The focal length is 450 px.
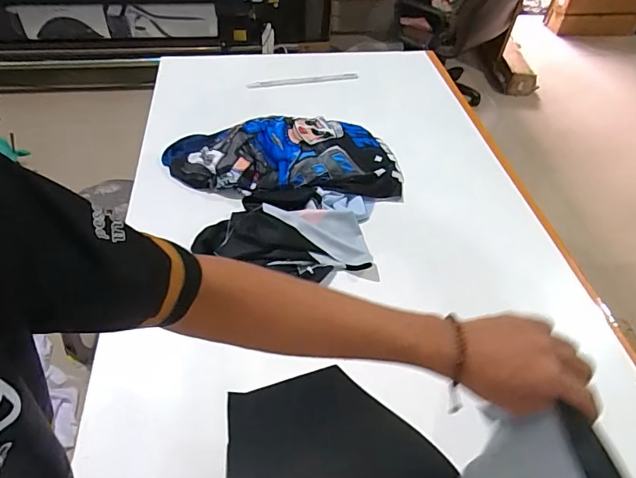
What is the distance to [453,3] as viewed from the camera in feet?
6.527

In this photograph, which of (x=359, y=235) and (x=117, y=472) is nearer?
(x=117, y=472)

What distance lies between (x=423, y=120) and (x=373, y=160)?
11.64 inches

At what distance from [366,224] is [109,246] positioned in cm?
58.8

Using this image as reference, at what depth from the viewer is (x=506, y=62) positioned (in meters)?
2.468

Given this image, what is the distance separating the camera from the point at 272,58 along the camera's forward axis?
1.205m

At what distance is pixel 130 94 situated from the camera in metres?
2.574

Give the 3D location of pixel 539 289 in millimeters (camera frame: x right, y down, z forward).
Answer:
(355, 77, 757)

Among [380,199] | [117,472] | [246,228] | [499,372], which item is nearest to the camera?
[499,372]

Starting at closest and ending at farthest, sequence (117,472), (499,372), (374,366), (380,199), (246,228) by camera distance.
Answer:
(499,372) < (117,472) < (374,366) < (246,228) < (380,199)

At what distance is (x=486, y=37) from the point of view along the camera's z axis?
209.6 cm

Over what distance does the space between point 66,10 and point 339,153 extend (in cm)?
223.7

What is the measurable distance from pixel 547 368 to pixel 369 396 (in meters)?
0.286

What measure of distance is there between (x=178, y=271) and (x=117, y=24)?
8.226 ft

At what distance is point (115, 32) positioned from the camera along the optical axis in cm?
236.4

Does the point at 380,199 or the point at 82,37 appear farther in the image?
the point at 82,37

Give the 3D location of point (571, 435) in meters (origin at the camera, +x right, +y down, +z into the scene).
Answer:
(0.229, 0.176, 0.439)

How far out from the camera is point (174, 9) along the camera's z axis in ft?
7.315

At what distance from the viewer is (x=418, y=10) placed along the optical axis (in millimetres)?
2109

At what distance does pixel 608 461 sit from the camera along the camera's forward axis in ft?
1.388

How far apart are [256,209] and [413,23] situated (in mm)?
1806

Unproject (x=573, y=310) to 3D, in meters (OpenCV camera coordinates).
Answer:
(0.389, 0.107, 0.726)

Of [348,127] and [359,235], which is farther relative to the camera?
[348,127]
